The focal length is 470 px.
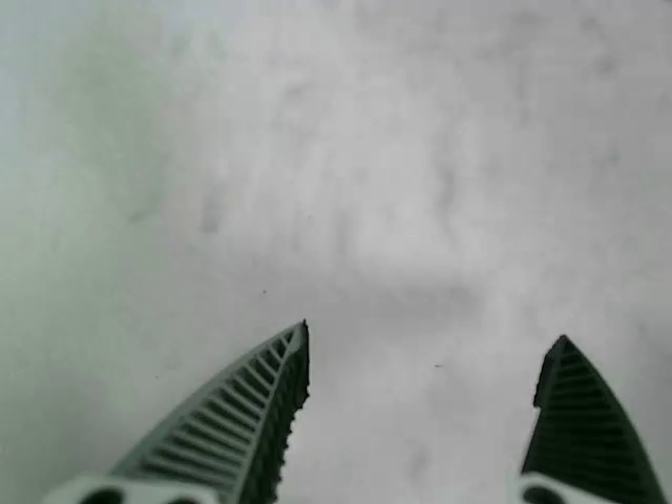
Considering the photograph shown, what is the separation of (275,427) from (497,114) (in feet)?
0.369

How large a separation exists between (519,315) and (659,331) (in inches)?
1.54

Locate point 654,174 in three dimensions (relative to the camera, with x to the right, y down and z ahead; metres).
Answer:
(0.093, -0.023, 0.139)

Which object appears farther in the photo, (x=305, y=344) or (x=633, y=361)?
(x=633, y=361)

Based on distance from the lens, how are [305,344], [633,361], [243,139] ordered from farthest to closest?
[243,139] → [633,361] → [305,344]

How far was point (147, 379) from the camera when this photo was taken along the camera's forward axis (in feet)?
0.537

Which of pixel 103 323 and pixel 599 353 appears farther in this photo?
pixel 103 323

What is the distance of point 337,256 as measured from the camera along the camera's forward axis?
15.4 cm

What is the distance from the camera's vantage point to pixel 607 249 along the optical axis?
0.462 ft

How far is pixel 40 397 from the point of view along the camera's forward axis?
170 millimetres

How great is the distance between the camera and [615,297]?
5.52 inches

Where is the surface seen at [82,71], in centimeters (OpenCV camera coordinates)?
(-9.0, -6.5, 17.0)

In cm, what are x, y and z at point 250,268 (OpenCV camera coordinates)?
(-2.9, 0.5, 15.9)

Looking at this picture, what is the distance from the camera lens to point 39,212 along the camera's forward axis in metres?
0.171

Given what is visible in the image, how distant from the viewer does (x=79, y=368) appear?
0.168m

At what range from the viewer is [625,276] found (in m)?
0.140

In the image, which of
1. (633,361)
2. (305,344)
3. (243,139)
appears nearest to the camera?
(305,344)

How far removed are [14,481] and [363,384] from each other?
13.3 centimetres

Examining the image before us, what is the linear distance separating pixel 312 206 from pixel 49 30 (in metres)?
0.117

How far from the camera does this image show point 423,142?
15.0cm

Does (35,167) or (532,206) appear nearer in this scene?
(532,206)

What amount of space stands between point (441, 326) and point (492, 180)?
4.8 centimetres

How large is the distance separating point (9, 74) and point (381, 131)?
0.456 feet
